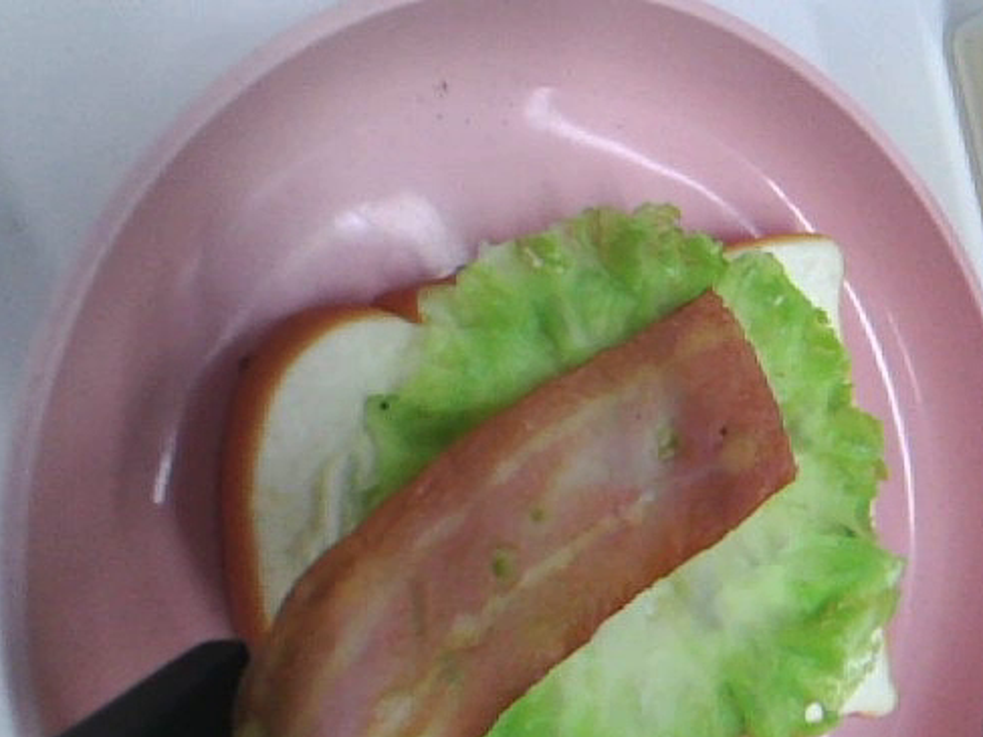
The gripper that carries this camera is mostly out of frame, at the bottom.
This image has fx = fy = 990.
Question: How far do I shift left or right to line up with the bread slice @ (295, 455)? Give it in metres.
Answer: 0.051 left

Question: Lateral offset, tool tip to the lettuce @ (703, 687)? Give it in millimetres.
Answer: 17 right

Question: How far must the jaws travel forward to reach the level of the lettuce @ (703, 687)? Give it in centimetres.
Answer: 6.2

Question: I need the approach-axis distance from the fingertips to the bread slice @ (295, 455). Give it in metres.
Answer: 0.046

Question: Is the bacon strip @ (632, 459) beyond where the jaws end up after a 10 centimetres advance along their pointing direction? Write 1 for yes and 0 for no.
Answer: 0

